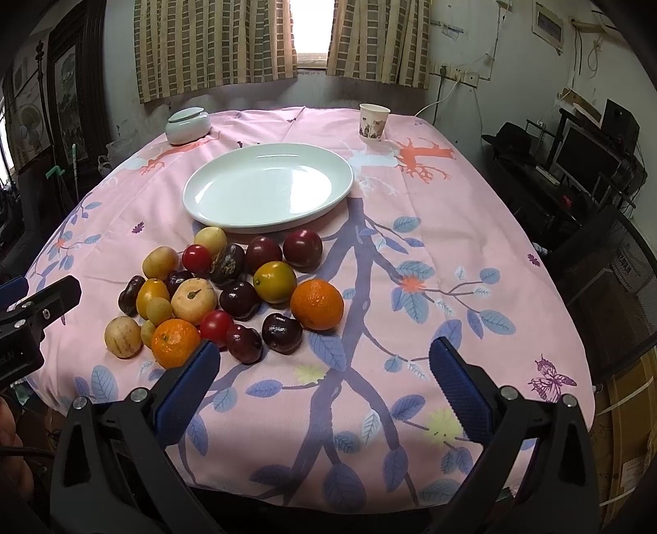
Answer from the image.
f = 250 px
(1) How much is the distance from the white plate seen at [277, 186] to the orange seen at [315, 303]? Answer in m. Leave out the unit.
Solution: 0.246
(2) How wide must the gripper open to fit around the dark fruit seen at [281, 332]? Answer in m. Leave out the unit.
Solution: 0.034
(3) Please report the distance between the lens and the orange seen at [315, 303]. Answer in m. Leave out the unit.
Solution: 0.200
